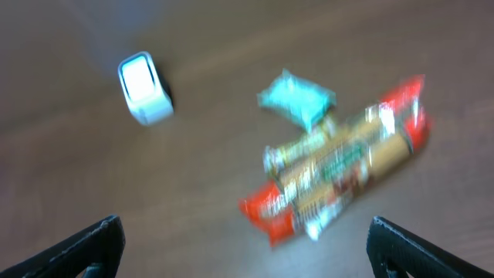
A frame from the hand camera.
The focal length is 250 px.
What's the biggest dimension of the white barcode scanner located at (x=144, y=88), in centimeters?
=> 16.6 cm
Does the width of the white barcode scanner located at (x=144, y=88) exceed 5 cm? Answer yes or no.
=> yes
Quick one: the long red-ended cracker pack located at (x=339, y=174) or the teal packet located at (x=297, y=98), which is farther out from the camera?
=> the teal packet
